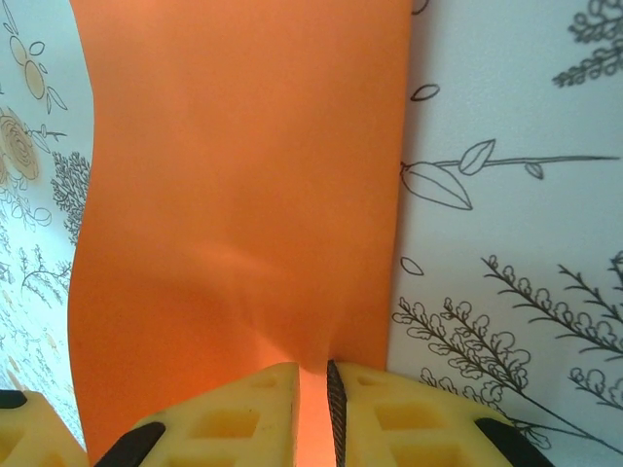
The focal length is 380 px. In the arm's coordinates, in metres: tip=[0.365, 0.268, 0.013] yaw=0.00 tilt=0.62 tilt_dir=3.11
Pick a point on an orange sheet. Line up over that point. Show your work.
Orange sheet: pixel (237, 242)
Going straight down, the gripper lands at: (322, 373)
Gap right in the image: about -0.025 m
Gap up in the image: about 0.030 m
Image right, in the arm's axes = (cos(yaw), sin(yaw)) = (cos(0.00), sin(0.00)) = (1.000, 0.000)
Image up, in the arm's axes = (-sin(yaw), cos(yaw)) = (0.000, 1.000)
Move = gap right * image right + gap up * image up = -0.025 * (1.000, 0.000) + 0.030 * (0.000, 1.000) = (-0.025, 0.030) m
Target = tip + move = (0.365, 0.268) + (-0.025, 0.030) = (0.340, 0.298) m
Distance to move = sqrt((-0.025)^2 + 0.030^2) = 0.039 m
Lined up already (within 0.02 m)? 0.039 >= 0.02, so no
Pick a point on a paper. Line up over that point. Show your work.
Paper: pixel (507, 308)
Going straight down, the gripper lands at: (322, 373)
Gap right in the image: about 0.037 m
Gap up in the image: about 0.033 m
Image right, in the arm's axes = (cos(yaw), sin(yaw)) = (cos(0.00), sin(0.00)) = (1.000, 0.000)
Image up, in the arm's axes = (-sin(yaw), cos(yaw)) = (0.000, 1.000)
Move = gap right * image right + gap up * image up = 0.037 * (1.000, 0.000) + 0.033 * (0.000, 1.000) = (0.037, 0.033) m
Target = tip + move = (0.365, 0.268) + (0.037, 0.033) = (0.402, 0.301) m
Distance to move = sqrt(0.037^2 + 0.033^2) = 0.050 m
Lined up already (within 0.02 m)? 0.050 >= 0.02, so no
